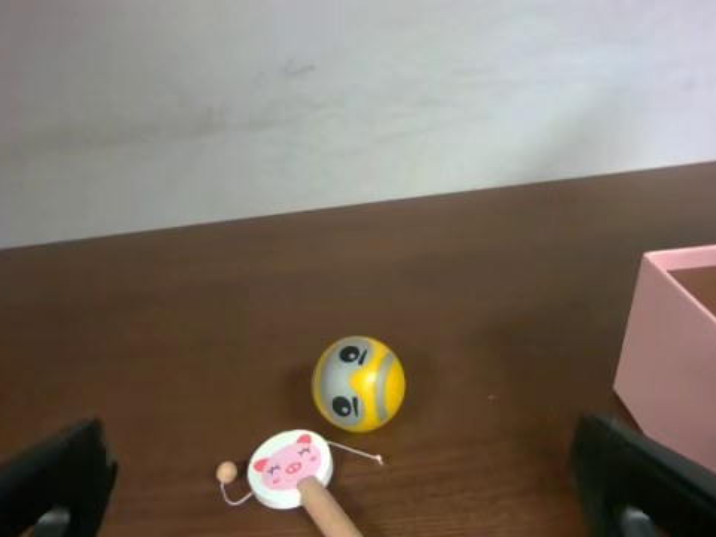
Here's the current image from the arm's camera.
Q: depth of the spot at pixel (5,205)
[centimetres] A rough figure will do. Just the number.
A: 62
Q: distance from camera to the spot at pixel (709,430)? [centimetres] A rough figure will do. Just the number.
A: 23
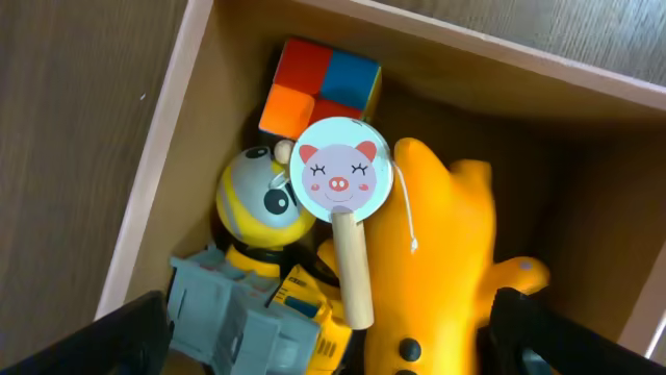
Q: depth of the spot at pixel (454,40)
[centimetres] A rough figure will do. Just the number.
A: 11
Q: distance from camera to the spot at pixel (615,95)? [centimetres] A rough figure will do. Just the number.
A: 11
